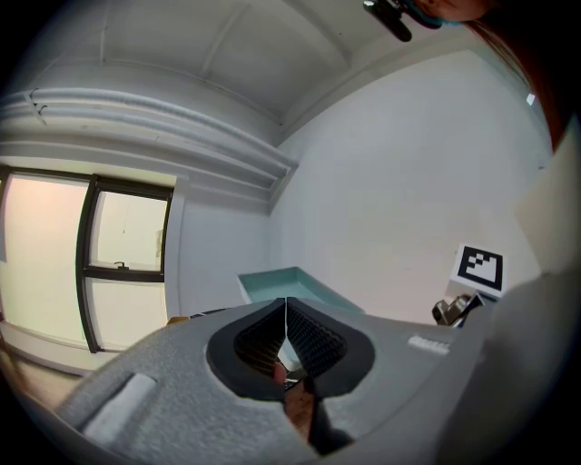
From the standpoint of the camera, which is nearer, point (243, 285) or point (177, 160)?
point (243, 285)

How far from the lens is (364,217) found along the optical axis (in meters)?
0.832

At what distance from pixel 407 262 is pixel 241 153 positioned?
1.505 metres

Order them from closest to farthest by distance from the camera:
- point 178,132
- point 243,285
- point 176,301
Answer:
point 243,285 < point 178,132 < point 176,301

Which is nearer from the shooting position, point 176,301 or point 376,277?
point 376,277

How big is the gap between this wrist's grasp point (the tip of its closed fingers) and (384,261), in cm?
82.5

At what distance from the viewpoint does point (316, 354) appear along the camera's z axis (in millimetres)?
61

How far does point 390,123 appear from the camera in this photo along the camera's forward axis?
27.33 inches

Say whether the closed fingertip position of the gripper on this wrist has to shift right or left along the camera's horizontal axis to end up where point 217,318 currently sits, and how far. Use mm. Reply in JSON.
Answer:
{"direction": "left", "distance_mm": 48}

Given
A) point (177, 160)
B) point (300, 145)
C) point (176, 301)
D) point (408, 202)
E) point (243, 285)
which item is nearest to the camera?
point (243, 285)

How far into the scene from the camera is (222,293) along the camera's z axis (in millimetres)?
1146

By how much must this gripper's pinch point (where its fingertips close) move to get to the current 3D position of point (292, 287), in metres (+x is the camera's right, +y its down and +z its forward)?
(-0.002, 0.080, 0.199)

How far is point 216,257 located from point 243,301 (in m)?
0.530

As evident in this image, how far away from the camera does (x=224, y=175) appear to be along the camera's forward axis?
1.318 meters

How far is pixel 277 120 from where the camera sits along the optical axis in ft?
6.174

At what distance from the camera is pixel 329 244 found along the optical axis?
1.007 m

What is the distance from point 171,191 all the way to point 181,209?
391 mm

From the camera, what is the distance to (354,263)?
848 mm

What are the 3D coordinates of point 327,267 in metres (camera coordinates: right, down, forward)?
(0.278, 0.275, 0.996)

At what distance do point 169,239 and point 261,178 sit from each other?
1.178m

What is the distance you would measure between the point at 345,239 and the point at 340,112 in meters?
1.201

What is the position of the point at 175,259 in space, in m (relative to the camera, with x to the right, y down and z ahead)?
(-0.933, 0.230, 0.913)

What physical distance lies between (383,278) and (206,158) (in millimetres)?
1738

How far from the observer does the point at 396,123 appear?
0.665 metres

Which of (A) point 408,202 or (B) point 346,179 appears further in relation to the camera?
(B) point 346,179

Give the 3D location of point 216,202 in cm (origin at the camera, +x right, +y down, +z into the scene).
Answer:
(-72.8, -27.8, 124.1)

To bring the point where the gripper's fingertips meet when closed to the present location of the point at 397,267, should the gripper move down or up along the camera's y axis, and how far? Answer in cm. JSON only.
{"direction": "down", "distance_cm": 15.4}
